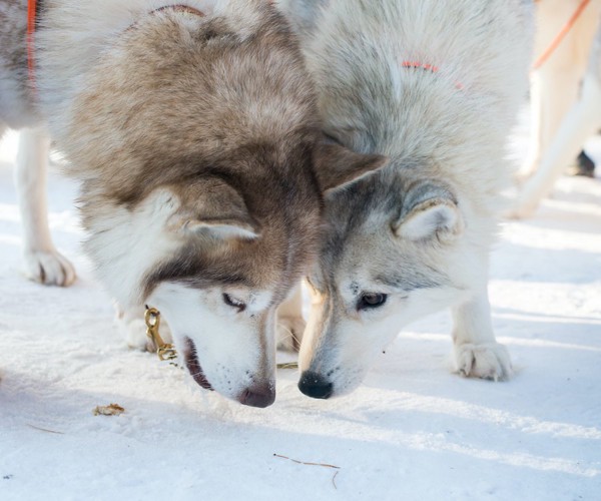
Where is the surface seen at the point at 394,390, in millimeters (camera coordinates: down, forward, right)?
(547, 3182, 366)

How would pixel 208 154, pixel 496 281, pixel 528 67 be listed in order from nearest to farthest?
pixel 208 154 → pixel 528 67 → pixel 496 281

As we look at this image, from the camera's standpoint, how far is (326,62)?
307 centimetres

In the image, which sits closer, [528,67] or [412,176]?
[412,176]

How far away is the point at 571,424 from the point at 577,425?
2cm

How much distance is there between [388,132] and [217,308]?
900 millimetres

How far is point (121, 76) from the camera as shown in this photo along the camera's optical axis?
241cm

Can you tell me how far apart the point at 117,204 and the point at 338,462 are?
3.48 ft

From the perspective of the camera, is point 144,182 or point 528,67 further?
point 528,67

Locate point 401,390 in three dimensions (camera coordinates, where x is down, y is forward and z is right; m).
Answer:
(0.55, 3.18, 0.39)

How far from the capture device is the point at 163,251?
2381mm

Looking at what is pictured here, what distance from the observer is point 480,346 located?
3.40 meters

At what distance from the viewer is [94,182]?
2463 mm

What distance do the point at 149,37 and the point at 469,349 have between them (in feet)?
6.00

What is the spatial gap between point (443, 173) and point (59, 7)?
1403 millimetres

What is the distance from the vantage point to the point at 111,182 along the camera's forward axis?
241cm

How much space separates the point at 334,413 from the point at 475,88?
131 cm

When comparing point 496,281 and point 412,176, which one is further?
point 496,281

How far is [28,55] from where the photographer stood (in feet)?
8.61

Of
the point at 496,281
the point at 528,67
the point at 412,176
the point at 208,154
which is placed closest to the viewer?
the point at 208,154

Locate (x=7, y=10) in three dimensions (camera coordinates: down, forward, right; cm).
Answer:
(-78, 263, -95)

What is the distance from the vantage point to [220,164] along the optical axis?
7.76 ft

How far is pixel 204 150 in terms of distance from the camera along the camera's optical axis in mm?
2355
